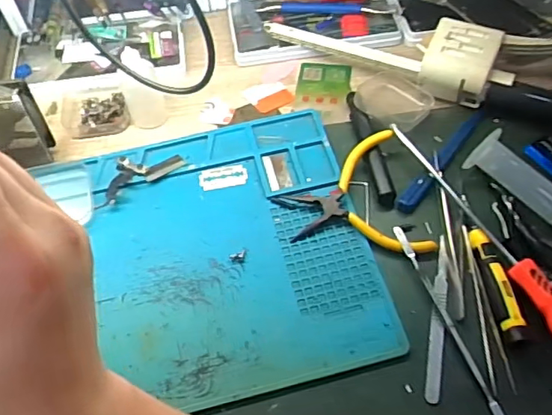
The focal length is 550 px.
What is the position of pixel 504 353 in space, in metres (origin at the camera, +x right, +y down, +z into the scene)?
(0.158, 0.101, 0.380)

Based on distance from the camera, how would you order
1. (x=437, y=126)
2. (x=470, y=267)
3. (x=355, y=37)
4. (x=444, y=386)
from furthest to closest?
1. (x=355, y=37)
2. (x=437, y=126)
3. (x=470, y=267)
4. (x=444, y=386)

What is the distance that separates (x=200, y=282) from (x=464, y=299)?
0.661ft

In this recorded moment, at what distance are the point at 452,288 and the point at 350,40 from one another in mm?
298

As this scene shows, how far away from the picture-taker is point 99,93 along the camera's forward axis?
1.815 feet

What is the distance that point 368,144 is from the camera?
0.482 meters

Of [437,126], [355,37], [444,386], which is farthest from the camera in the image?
[355,37]

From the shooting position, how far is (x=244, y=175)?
49.2cm

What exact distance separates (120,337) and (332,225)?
7.45 inches

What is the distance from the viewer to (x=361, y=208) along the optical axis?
46.9 cm

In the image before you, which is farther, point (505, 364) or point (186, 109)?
point (186, 109)

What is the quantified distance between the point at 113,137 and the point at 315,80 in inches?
8.31

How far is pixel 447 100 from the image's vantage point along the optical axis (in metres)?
0.522

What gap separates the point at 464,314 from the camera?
40.1 cm

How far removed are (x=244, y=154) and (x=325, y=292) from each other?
154mm

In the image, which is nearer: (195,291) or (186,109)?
(195,291)

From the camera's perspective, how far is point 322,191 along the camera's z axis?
47.1 cm

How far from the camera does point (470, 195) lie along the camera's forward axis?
17.86 inches

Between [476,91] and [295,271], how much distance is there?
0.233 meters

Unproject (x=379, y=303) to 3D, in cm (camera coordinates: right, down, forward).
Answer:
(7.8, 7.2, 41.3)

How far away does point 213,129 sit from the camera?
527 millimetres

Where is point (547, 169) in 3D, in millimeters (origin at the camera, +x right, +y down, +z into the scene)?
(224, -31, 454)

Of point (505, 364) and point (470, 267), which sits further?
point (470, 267)
